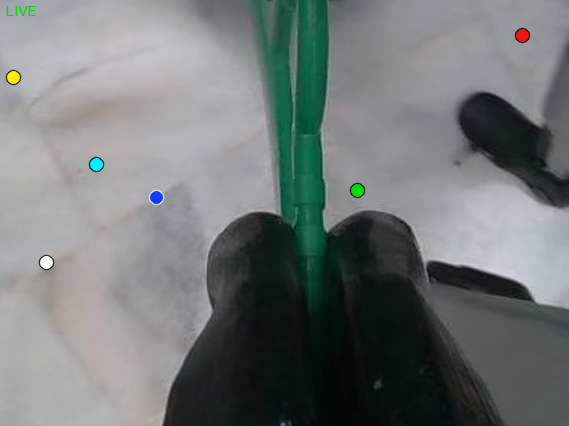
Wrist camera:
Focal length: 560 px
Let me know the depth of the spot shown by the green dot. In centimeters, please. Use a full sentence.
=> In this image, the depth of the spot shown by the green dot is roughly 73.7 cm.
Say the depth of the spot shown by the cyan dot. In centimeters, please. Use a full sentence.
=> From the lens, the spot shown by the cyan dot is about 72.6 cm away.
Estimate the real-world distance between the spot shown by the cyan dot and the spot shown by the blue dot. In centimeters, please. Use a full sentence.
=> The spot shown by the blue dot lies at a distance from the spot shown by the cyan dot of about 9.1 cm.
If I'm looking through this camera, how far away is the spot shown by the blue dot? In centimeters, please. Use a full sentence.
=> Measured from the camera, the spot shown by the blue dot is 72.7 cm away.
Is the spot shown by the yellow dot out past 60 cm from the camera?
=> yes
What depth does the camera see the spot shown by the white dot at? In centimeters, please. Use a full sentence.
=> Along the camera's viewing axis, the spot shown by the white dot is 71.7 cm out.
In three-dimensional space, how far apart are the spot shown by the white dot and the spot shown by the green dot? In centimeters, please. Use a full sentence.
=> The 3D distance between the spot shown by the white dot and the spot shown by the green dot comes to 42.0 cm.
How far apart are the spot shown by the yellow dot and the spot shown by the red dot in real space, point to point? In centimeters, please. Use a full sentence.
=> Measured point to point, the spot shown by the yellow dot and the spot shown by the red dot are 68.8 cm apart.
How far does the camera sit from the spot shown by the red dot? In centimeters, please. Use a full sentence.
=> Seen from the camera, the spot shown by the red dot lies at a depth of 76.5 cm.
